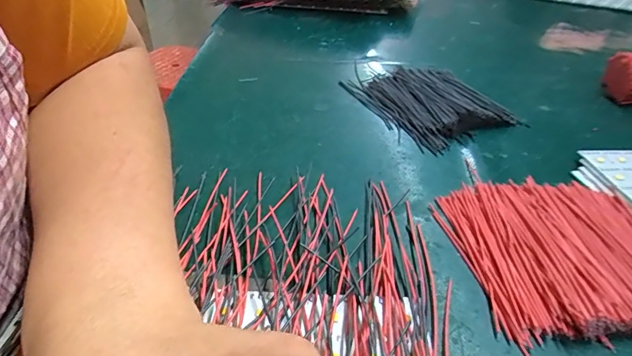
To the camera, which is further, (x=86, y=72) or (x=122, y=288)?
(x=86, y=72)

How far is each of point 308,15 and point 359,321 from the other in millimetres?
621

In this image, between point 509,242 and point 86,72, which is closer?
point 86,72

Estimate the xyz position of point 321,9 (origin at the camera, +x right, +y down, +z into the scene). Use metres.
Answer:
(0.010, -0.298, 0.753)

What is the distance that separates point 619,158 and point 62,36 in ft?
1.329

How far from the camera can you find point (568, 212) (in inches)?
11.12

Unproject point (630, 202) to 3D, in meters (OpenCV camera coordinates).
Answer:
(0.223, 0.017, 0.302)

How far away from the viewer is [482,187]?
31.3 cm

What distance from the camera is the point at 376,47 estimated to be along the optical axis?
1.990 feet

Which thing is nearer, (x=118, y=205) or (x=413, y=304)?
(x=118, y=205)

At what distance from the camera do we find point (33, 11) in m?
0.195

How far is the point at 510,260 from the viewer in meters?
0.255

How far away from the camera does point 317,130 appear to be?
398mm

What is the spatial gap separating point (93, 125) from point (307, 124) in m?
0.217

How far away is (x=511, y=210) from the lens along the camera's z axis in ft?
0.937

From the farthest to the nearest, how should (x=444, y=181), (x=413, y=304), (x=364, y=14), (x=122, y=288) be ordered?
(x=364, y=14) > (x=444, y=181) > (x=413, y=304) > (x=122, y=288)

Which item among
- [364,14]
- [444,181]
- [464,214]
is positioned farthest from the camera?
[364,14]

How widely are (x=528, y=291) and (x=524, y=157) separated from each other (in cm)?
16.2

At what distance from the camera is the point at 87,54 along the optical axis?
0.231 meters

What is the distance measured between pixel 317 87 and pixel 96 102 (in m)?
0.298

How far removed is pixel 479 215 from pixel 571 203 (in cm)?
6.3

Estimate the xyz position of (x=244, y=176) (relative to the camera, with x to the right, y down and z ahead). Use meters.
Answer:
(-0.056, -0.002, 0.333)

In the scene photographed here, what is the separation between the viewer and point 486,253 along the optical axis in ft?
0.865
